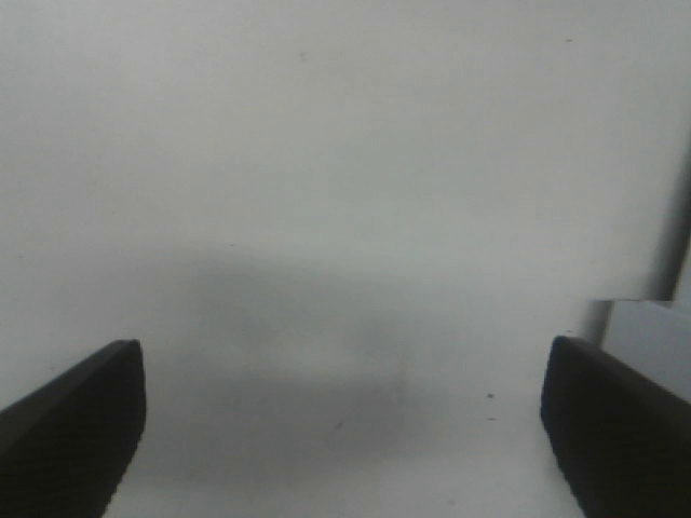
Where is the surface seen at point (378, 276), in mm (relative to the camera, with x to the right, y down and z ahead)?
(14, 16, 228)

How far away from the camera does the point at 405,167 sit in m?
0.222

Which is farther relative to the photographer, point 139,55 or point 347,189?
point 347,189

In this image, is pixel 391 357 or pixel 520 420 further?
pixel 520 420

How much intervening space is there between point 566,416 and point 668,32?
214 millimetres

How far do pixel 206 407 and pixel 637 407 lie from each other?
0.549 feet

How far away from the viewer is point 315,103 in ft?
0.672

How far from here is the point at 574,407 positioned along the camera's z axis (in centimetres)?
10.8

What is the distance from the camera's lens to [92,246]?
190mm

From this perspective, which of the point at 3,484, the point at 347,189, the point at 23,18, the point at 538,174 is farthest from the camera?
the point at 538,174

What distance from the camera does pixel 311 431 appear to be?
232 mm

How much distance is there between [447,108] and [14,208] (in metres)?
0.163

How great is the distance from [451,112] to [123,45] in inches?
4.95

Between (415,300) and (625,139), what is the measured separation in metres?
0.125

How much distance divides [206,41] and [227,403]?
5.42 inches

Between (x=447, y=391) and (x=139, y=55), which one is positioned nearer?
(x=139, y=55)

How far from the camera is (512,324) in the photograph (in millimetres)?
255

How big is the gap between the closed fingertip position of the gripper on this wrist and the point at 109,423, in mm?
48

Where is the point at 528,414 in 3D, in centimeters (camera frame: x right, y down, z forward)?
(9.1, 8.8, 26.9)

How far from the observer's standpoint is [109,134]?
0.607 feet

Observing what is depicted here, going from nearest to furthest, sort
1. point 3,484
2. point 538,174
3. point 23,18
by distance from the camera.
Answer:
1. point 3,484
2. point 23,18
3. point 538,174

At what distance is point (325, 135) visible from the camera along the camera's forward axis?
208mm

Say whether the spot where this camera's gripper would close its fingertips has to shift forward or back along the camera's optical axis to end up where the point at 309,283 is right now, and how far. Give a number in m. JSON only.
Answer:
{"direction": "forward", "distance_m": 0.098}

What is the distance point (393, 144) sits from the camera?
0.218 metres

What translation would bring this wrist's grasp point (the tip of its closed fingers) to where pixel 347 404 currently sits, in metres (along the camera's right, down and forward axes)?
(0.001, 0.041, 0.115)

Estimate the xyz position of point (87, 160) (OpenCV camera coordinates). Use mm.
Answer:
(-87, -26, 184)

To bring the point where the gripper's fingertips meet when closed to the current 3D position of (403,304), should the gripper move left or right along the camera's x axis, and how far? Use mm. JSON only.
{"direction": "right", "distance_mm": 25}
